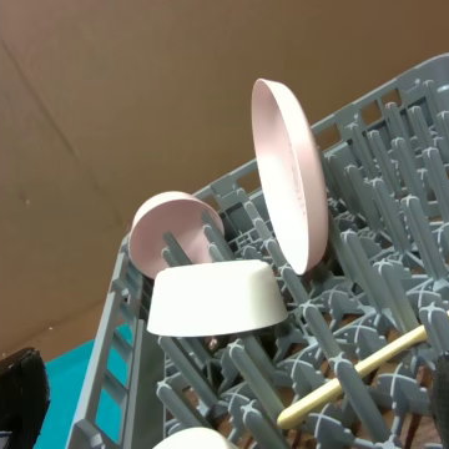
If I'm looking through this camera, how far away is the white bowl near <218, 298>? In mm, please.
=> About 301mm.
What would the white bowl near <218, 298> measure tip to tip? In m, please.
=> About 0.103m.
